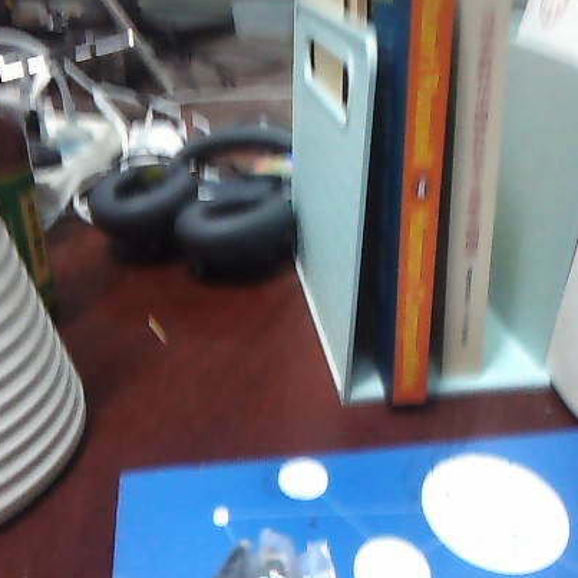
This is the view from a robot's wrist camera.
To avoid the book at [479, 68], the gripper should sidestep left.
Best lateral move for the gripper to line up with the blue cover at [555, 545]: right.
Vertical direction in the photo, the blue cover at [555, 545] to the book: up.
